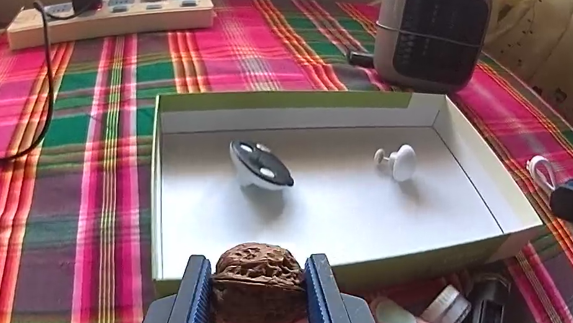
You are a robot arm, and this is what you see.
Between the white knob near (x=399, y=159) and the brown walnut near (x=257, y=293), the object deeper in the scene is the white knob.
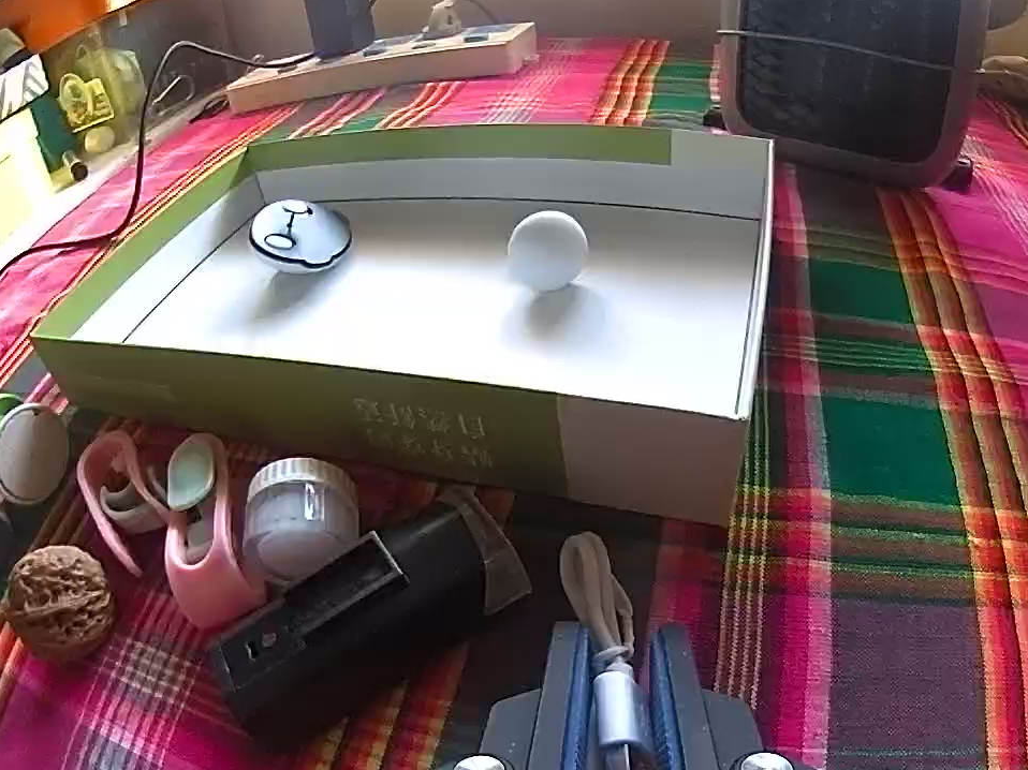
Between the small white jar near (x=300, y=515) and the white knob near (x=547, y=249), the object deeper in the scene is the white knob.
